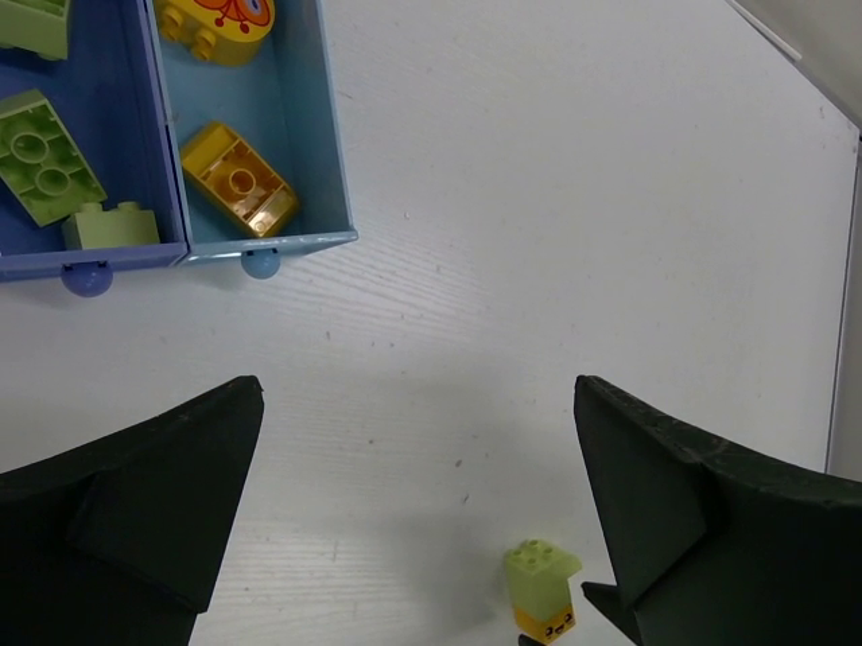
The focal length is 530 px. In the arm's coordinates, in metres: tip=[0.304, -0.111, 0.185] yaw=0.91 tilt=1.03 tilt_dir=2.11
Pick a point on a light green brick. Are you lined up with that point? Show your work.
Light green brick: pixel (94, 228)
Where the gripper would land if it went straight down: (264, 369)
Offset right in the picture ~ -0.082 m
Offset up in the picture ~ 0.063 m
Picture right, in the arm's axes = (cos(yaw), sin(yaw)) = (cos(0.91), sin(0.91)) = (0.614, 0.790)
Picture up, in the arm's axes = (-sin(yaw), cos(yaw)) = (-0.790, 0.614)
Move = offset right * picture right + offset up * picture up = -0.082 * (0.614, 0.790) + 0.063 * (-0.790, 0.614) = (-0.100, -0.026) m
New position = tip + move = (0.304, -0.111) + (-0.100, -0.026) = (0.204, -0.137) m
Distance to move = sqrt((-0.100)**2 + (-0.026)**2) = 0.103 m
Lined up (within 0.02 m)? 0.103 >= 0.02, so no
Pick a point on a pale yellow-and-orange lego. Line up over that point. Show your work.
Pale yellow-and-orange lego: pixel (222, 32)
Where the gripper would land if it went straight down: (264, 369)
Offset right in the picture ~ -0.031 m
Offset up in the picture ~ 0.163 m
Picture right, in the arm's axes = (cos(yaw), sin(yaw)) = (cos(0.91), sin(0.91)) = (0.614, 0.790)
Picture up, in the arm's axes = (-sin(yaw), cos(yaw)) = (-0.790, 0.614)
Move = offset right * picture right + offset up * picture up = -0.031 * (0.614, 0.790) + 0.163 * (-0.790, 0.614) = (-0.148, 0.076) m
New position = tip + move = (0.304, -0.111) + (-0.148, 0.076) = (0.156, -0.035) m
Distance to move = sqrt((-0.148)**2 + 0.076**2) = 0.166 m
Lined up before moving (within 0.02 m)? 0.166 >= 0.02, so no
